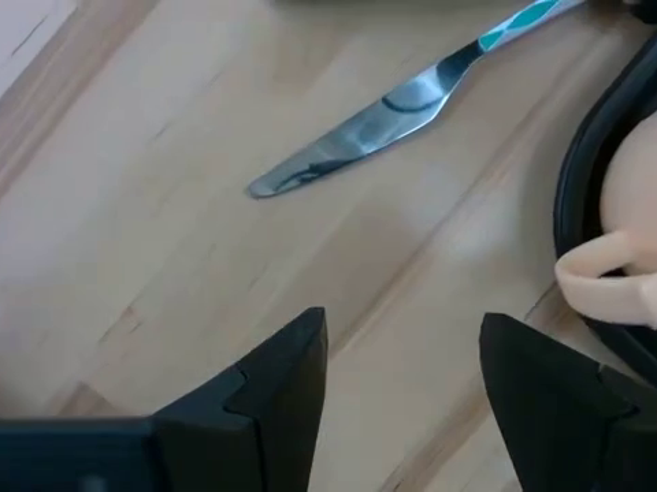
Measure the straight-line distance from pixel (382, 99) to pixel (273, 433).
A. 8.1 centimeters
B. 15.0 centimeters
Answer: B. 15.0 centimeters
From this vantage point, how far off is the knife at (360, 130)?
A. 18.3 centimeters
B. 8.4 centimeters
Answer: A. 18.3 centimeters
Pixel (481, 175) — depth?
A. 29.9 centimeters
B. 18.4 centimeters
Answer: B. 18.4 centimeters
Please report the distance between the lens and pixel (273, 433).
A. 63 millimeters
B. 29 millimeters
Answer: A. 63 millimeters
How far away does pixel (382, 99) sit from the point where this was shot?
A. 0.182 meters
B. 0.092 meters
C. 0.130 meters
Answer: A. 0.182 meters
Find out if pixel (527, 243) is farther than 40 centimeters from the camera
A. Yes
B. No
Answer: B. No
